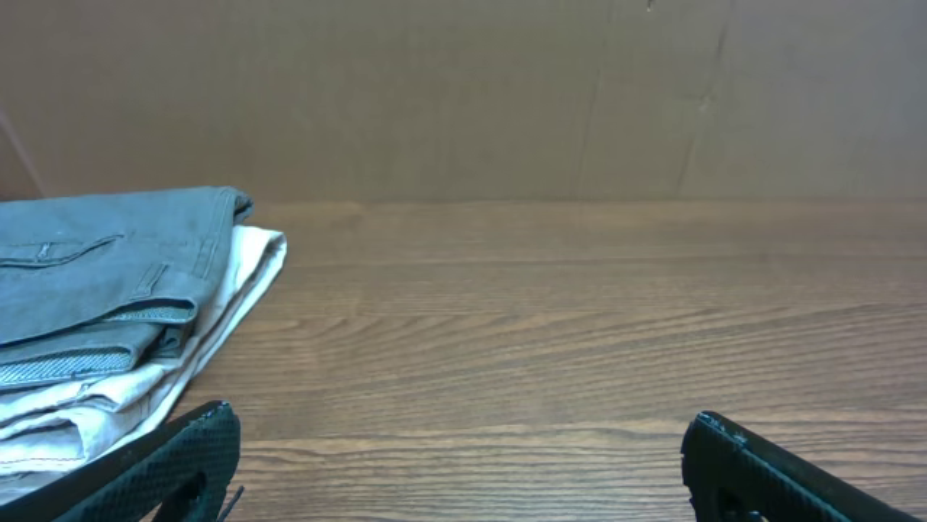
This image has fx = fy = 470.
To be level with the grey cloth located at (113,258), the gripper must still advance 219 mm.
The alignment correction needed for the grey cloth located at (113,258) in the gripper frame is 243 mm left and 67 mm down.
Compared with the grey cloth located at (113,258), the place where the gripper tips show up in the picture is lower.
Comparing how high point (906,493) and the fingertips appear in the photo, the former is lower.
